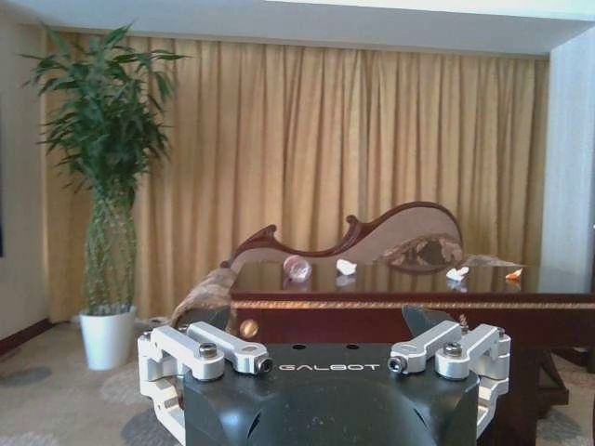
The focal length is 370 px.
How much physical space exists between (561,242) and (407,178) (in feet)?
4.047

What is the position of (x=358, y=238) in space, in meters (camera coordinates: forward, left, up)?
(2.608, -0.414, -0.076)

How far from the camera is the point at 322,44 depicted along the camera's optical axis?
9.768 feet

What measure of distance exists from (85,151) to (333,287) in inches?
75.20

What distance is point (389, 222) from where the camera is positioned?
2.605 meters

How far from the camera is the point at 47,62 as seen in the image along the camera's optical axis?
224.3 centimetres

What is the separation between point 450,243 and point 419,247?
0.671 ft

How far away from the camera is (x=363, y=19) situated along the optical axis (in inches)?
96.48

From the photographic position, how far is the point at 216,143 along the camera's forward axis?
9.871 feet

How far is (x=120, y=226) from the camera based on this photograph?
2340 millimetres

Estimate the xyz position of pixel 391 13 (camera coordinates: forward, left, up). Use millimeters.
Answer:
(2343, -590, 1380)

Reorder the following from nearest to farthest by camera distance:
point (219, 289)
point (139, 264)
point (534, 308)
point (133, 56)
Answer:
point (534, 308), point (219, 289), point (133, 56), point (139, 264)

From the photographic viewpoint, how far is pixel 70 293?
9.847 feet

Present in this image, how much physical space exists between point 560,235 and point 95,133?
321.8 centimetres

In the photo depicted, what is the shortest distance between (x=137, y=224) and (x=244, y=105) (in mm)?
1308

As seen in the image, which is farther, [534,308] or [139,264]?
[139,264]

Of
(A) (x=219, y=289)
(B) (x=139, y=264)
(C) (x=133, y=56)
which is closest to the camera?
(A) (x=219, y=289)

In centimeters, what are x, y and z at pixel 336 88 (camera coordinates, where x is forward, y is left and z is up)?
(307.4, -30.2, 116.8)

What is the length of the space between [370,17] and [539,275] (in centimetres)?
198.4

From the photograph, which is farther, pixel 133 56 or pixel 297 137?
pixel 297 137

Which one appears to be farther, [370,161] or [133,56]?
[370,161]

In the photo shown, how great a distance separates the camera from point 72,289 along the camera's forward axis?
3.006 m

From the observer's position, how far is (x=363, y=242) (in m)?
2.585
